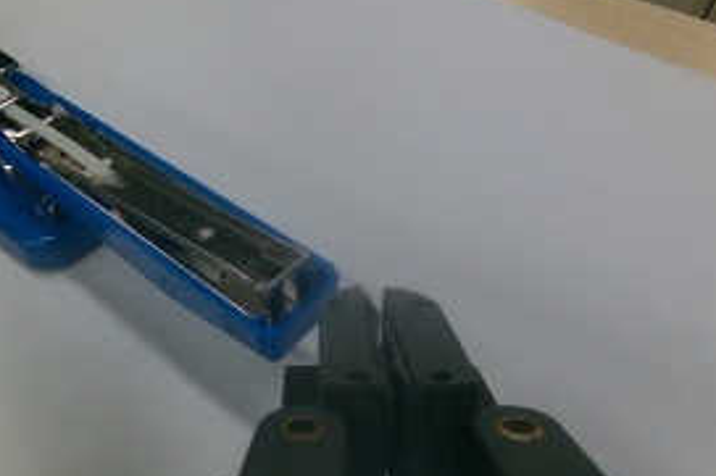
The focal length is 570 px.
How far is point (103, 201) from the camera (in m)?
0.146
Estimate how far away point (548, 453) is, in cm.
6.3
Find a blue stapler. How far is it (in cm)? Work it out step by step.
Location: (38, 174)
Endpoints: (13, 256), (100, 122)
Span in the image = √((100 − 13)² + (256 − 122)²) = 160 px
True span ≈ 4.8 cm
Distance = focal length × true span / span in the image = 570 × 4.8 / 160 = 17.1 cm
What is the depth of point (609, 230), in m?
0.187
